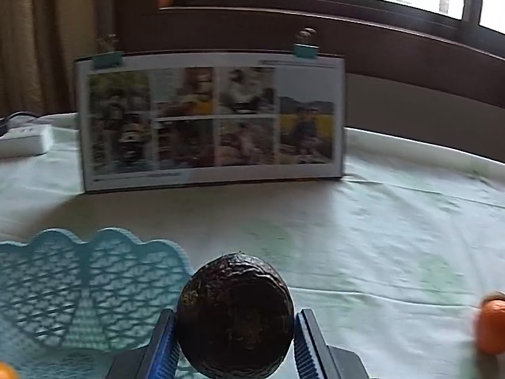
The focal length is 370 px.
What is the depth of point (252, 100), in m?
0.383
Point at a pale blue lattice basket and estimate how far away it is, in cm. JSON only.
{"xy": [48, 304], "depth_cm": 22.5}
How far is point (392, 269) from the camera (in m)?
0.301
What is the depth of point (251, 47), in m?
0.730
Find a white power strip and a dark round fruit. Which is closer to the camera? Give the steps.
White power strip: at (27, 140), depth ≈ 45.1 cm
Dark round fruit: at (236, 312), depth ≈ 10.8 cm
Compare the depths: 10.8 < 45.1
Closer: dark round fruit
